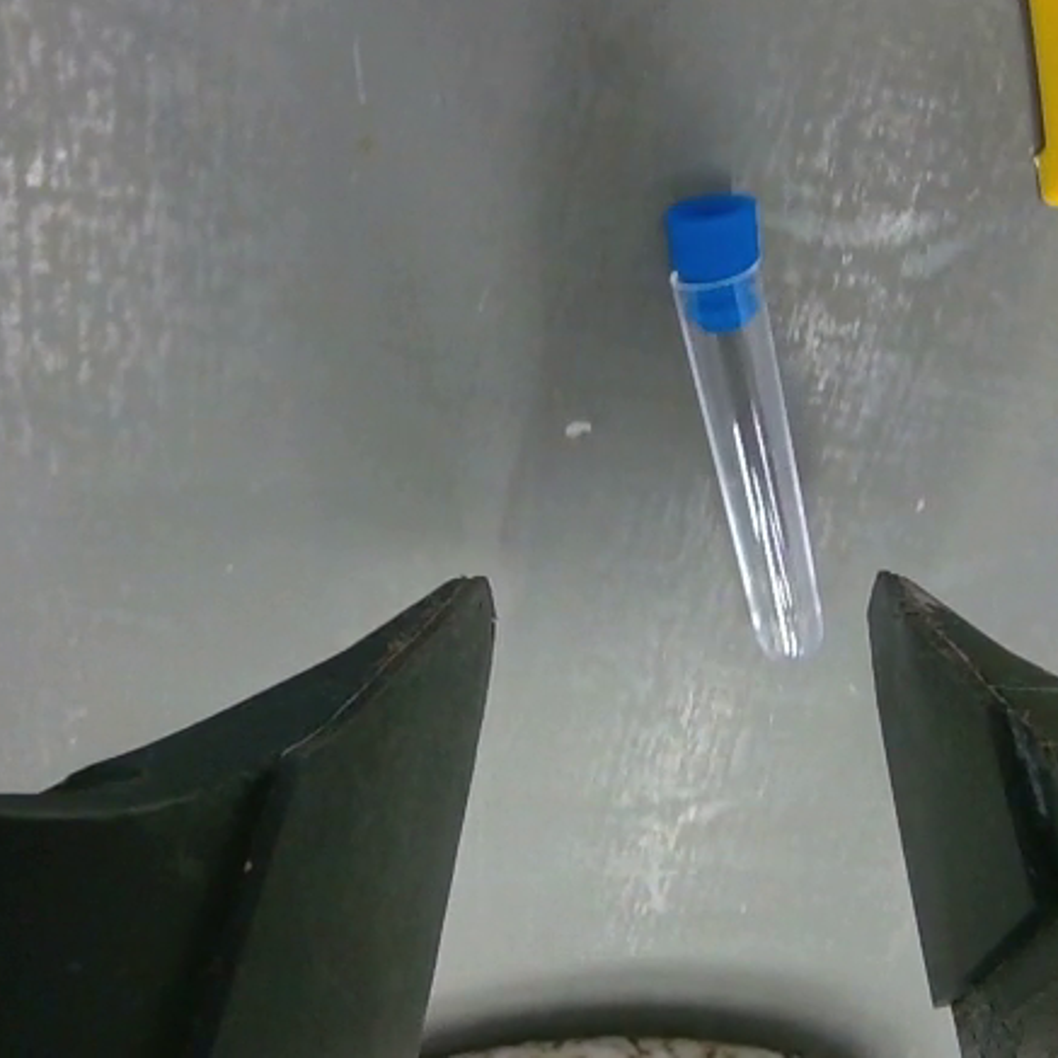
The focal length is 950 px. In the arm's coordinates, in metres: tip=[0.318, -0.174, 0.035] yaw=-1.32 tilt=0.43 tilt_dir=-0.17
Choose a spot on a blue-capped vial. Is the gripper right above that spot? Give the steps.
Blue-capped vial: pixel (715, 233)
Where the gripper would land: (659, 540)
Error right in the image: about 0.006 m
Error up in the image: about 0.056 m
Image right, in the arm's axes = (cos(yaw), sin(yaw)) = (cos(-1.32), sin(-1.32)) = (0.248, -0.969)
Image up, in the arm's axes = (-sin(yaw), cos(yaw)) = (0.969, 0.248)
Move = error right * image right + error up * image up = 0.006 * (0.248, -0.969) + 0.056 * (0.969, 0.248) = (0.056, 0.008) m
Goal = tip + move = (0.318, -0.174) + (0.056, 0.008) = (0.374, -0.166) m
Distance to move = sqrt(0.056^2 + 0.008^2) = 0.057 m
Lined up (within 0.02 m)? 0.057 >= 0.02, so no
